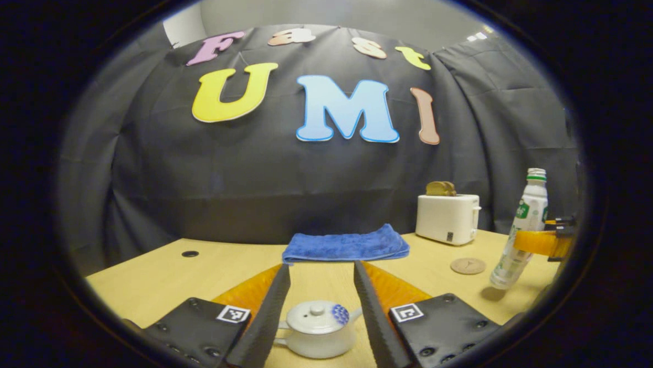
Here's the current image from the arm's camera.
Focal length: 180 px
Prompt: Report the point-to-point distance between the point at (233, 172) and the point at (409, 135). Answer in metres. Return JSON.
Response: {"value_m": 0.69}

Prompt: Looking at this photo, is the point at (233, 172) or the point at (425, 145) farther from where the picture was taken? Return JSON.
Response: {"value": "point at (425, 145)"}

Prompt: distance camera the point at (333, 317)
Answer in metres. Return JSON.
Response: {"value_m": 0.13}

